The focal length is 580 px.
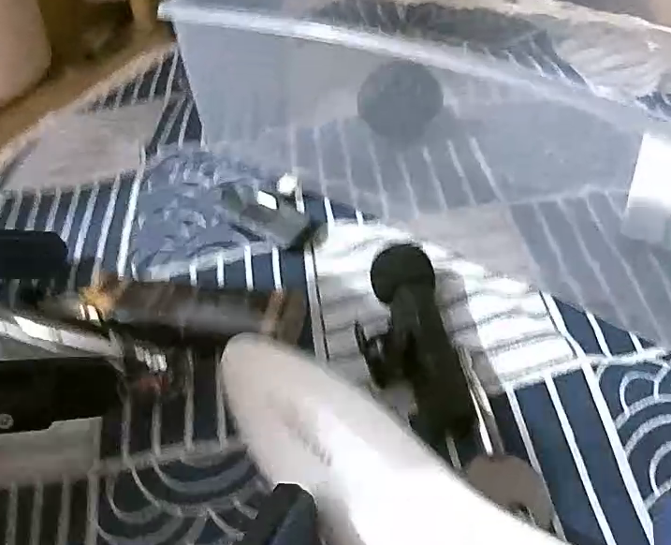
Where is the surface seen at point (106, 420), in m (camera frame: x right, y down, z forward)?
(-0.073, 0.042, 0.167)

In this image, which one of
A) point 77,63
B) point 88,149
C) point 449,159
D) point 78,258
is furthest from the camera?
point 77,63

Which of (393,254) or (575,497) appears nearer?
(575,497)

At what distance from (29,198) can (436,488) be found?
0.236 meters

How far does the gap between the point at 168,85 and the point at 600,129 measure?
10.44 inches

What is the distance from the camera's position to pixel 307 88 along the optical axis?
179 millimetres

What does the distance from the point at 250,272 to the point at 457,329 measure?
0.075 metres

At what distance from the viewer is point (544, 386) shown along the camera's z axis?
15.0cm

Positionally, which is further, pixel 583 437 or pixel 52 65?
pixel 52 65

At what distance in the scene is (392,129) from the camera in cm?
16.7

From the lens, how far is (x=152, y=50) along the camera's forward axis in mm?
362

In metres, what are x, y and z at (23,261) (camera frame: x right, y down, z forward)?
(-0.124, -0.008, 0.203)

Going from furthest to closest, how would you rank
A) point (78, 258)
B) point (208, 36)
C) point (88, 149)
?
point (88, 149) > point (78, 258) > point (208, 36)

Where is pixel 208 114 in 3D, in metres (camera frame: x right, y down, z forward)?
(-0.055, -0.065, 0.230)

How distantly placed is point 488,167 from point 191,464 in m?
0.115

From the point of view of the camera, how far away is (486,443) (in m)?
0.142

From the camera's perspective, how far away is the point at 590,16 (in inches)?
10.60

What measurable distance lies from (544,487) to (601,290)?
0.198 ft

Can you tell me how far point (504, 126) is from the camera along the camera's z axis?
0.455 ft

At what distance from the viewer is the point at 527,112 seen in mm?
131

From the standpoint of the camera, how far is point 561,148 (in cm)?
13.1

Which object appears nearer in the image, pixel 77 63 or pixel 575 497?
pixel 575 497
